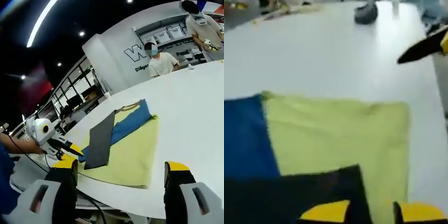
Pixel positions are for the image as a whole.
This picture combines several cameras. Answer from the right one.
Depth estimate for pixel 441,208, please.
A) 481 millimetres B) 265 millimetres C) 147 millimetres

C

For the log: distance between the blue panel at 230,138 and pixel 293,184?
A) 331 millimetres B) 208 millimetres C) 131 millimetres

C

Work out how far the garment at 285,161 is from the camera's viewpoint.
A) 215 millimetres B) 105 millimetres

A

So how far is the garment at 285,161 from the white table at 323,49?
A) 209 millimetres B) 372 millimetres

B

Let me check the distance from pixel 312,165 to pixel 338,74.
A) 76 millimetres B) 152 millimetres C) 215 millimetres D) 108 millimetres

C

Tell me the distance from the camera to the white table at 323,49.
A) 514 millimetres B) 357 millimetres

A

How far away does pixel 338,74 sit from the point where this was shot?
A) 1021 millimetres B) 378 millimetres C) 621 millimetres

B

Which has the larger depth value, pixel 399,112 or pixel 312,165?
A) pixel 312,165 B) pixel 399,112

B

